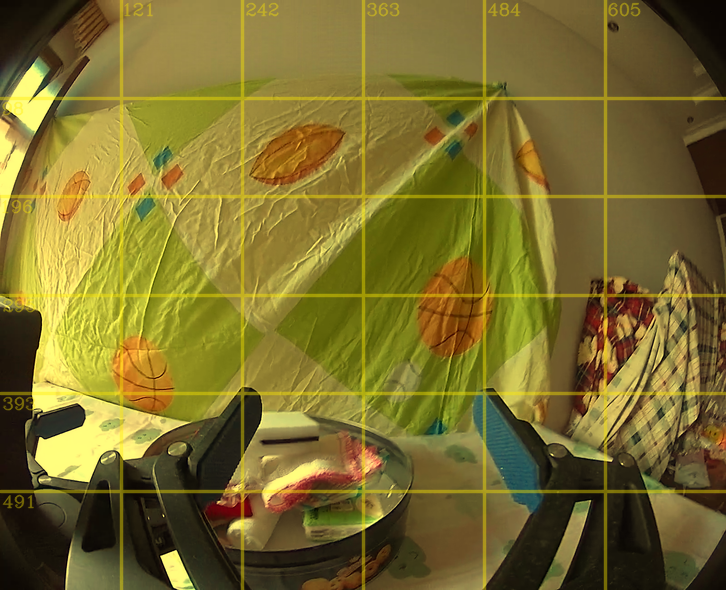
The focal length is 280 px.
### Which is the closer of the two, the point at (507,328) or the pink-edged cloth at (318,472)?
The pink-edged cloth at (318,472)

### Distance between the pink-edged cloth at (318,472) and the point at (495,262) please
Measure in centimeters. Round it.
42 cm

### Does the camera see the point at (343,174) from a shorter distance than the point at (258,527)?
Nope

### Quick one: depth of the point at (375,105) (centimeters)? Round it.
41 cm

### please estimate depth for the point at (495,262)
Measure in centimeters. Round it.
45 cm

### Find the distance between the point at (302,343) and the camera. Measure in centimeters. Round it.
42 cm

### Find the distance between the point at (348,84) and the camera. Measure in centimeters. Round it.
40 cm

